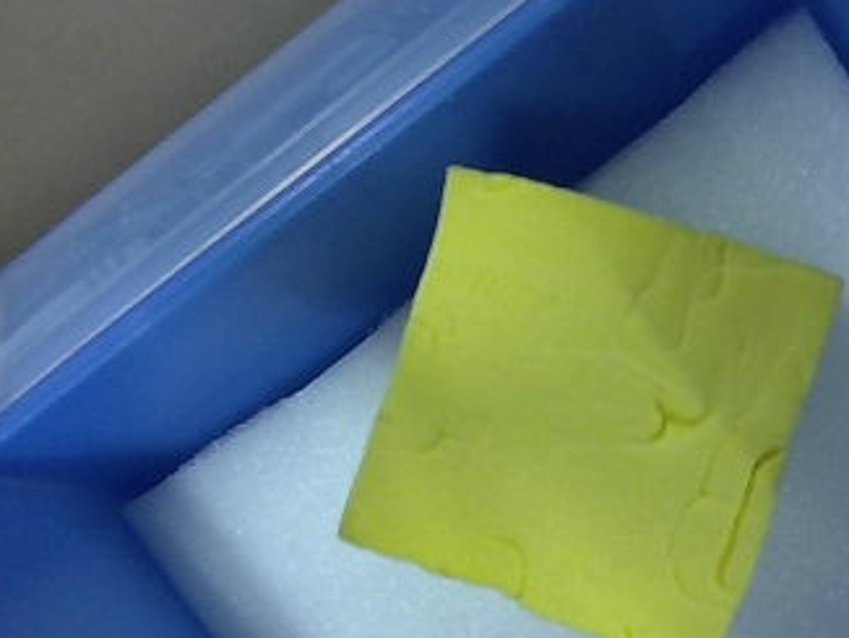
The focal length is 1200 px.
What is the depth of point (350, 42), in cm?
21.4
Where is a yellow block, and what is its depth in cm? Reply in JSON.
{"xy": [597, 412], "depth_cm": 17.5}
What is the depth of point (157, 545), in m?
0.24
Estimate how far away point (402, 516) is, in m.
0.18
